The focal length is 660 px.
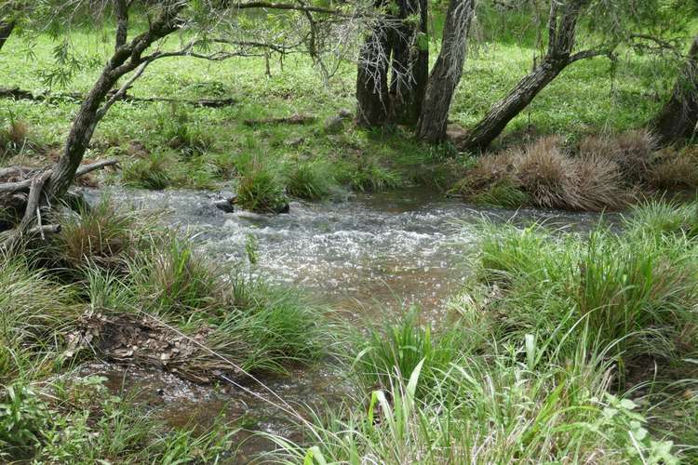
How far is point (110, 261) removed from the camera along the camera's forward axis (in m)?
5.15

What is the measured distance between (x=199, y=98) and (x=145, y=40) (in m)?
7.70

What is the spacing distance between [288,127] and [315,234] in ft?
14.1

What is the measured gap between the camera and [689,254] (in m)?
4.52

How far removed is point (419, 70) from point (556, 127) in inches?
106

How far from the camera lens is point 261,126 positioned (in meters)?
11.4

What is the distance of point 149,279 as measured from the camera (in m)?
4.86

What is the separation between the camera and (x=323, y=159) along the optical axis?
1027 centimetres

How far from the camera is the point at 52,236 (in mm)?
5195

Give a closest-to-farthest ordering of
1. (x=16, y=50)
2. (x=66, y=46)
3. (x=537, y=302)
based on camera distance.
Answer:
1. (x=537, y=302)
2. (x=66, y=46)
3. (x=16, y=50)

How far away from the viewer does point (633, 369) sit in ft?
13.3

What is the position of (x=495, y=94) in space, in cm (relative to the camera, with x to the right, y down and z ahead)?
(316, -298, 1427)

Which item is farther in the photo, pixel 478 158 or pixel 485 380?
pixel 478 158

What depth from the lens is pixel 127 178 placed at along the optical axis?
346 inches

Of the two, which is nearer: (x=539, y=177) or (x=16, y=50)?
(x=539, y=177)

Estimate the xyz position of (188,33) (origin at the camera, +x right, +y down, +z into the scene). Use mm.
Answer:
(-1320, -1641, 5441)

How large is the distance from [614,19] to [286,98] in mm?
6867

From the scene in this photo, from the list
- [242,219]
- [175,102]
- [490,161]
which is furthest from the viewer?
[175,102]

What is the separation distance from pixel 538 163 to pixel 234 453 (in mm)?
7262

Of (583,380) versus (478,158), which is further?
(478,158)

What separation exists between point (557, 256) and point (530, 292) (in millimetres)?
573

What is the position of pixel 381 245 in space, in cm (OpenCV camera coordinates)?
(36, 15, 734)

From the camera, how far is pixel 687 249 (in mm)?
5020
